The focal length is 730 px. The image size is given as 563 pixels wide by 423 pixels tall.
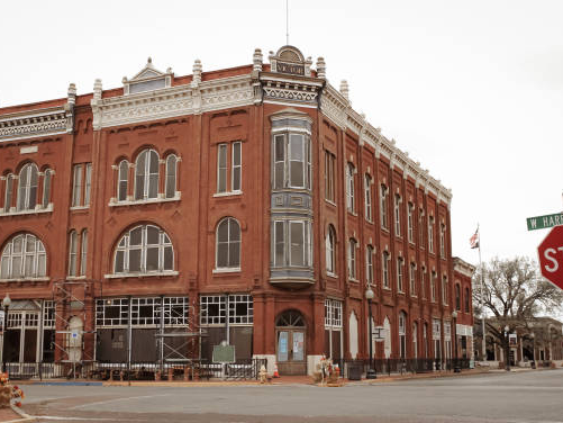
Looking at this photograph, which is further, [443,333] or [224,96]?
[443,333]

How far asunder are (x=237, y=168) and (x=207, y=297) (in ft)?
21.9

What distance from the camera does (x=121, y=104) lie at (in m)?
39.8

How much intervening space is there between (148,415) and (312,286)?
20.7 m

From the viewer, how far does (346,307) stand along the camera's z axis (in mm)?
39875

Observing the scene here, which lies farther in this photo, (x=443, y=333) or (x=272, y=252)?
(x=443, y=333)

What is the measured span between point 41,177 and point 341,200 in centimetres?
1718

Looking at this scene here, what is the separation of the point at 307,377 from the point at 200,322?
6087 mm

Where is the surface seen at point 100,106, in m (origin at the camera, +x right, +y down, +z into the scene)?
(-9.93, -5.77, 40.11)

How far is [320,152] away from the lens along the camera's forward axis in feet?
124

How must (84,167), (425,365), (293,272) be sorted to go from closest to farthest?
(293,272) → (84,167) → (425,365)

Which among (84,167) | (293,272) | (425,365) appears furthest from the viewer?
(425,365)

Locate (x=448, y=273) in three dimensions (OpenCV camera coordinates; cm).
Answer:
(1447, 539, 6344)

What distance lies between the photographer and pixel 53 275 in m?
40.0

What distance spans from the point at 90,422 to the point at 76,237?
2676cm

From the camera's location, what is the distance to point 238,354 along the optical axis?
115ft

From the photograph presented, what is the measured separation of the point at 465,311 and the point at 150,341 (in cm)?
3994

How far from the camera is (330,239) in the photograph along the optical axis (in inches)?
1547

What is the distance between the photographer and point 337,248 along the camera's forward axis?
39.6 m

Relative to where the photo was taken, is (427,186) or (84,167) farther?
(427,186)

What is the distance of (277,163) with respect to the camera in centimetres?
3625

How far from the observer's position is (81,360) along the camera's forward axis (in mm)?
37322

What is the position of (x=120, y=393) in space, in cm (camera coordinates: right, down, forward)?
(-519, 586, 2363)
